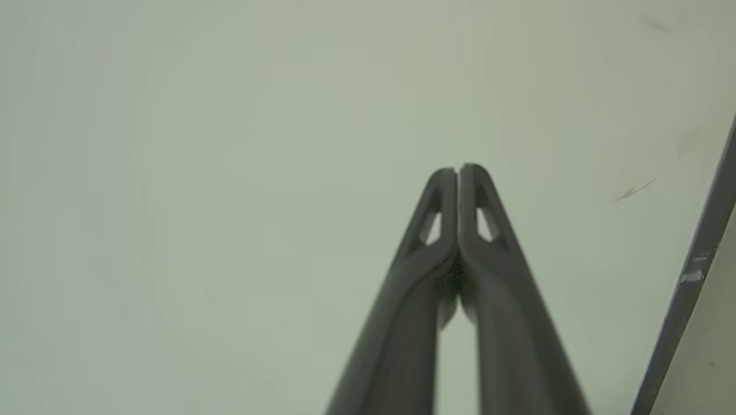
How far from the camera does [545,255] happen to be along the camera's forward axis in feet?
2.413

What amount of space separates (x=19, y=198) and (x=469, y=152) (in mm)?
552

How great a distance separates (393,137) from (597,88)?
25.5cm

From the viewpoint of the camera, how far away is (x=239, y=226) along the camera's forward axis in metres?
0.673

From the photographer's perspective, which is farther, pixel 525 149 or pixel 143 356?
pixel 143 356

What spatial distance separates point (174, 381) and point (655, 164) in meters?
0.840

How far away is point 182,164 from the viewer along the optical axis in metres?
0.606

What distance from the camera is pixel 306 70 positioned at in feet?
1.782

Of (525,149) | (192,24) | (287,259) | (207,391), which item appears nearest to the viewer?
(192,24)

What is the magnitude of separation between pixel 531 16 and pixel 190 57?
1.200 feet

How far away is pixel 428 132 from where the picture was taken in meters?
0.593

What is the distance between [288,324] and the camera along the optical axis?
2.639 feet

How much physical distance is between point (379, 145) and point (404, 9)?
0.175m

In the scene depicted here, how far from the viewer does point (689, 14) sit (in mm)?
476

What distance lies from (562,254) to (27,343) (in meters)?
0.822

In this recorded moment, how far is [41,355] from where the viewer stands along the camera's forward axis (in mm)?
827

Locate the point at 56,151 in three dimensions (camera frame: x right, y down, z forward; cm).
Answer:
(-34.9, -6.4, 59.3)

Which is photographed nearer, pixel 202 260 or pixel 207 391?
pixel 202 260

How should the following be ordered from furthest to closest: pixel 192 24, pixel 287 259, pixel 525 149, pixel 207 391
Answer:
pixel 207 391 → pixel 287 259 → pixel 525 149 → pixel 192 24

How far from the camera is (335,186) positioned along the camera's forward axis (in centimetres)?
65.2

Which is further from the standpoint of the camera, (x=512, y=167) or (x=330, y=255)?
(x=330, y=255)

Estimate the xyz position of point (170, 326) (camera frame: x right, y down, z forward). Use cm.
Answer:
(-29.2, 17.8, 79.5)

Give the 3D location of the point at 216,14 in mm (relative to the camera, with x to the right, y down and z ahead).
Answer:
(-152, -196, 503)
